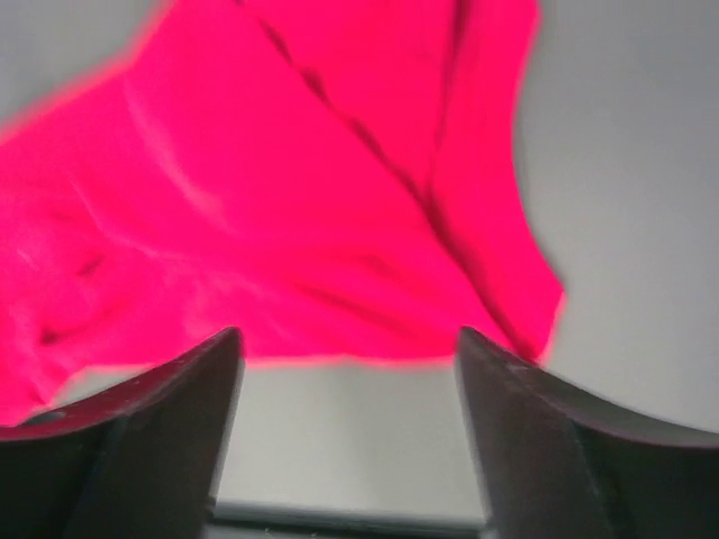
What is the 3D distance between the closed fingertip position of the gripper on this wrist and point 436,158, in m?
0.115

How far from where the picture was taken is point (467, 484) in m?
0.325

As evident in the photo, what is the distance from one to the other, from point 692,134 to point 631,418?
0.174 m

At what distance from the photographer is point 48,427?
0.066 m

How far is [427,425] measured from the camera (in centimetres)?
31.0

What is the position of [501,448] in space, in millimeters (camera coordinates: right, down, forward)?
(34, 42, 104)

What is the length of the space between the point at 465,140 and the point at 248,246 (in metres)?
0.143

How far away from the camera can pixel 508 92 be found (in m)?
0.201

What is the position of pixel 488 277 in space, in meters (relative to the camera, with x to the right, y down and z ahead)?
(0.070, 0.003, 0.240)

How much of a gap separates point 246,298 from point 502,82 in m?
0.198

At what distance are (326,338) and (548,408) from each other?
0.682 feet

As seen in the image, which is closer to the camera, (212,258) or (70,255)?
(212,258)

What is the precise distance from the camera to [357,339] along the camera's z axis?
0.274m

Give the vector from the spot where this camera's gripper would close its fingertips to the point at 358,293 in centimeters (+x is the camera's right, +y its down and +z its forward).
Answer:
(0.3, -0.8, 11.0)

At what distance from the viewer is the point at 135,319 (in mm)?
333

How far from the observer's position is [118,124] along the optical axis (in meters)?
0.260

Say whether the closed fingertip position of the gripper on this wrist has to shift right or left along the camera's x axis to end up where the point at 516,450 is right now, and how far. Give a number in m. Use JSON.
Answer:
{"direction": "right", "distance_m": 0.038}

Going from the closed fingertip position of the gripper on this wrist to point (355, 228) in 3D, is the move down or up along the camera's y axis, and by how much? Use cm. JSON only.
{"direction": "up", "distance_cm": 4.5}

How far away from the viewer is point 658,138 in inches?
7.68

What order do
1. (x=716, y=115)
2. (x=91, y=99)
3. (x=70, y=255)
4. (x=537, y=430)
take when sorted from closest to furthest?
(x=537, y=430) < (x=716, y=115) < (x=91, y=99) < (x=70, y=255)

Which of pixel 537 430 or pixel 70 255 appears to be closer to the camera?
pixel 537 430

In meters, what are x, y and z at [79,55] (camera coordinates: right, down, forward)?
(-0.165, -0.128, 0.256)

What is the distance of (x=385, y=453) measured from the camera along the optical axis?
335mm

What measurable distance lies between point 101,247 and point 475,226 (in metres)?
0.256

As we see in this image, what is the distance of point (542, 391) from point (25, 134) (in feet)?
1.114

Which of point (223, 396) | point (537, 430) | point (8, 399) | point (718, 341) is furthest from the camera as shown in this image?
point (8, 399)

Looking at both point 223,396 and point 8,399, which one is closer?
point 223,396
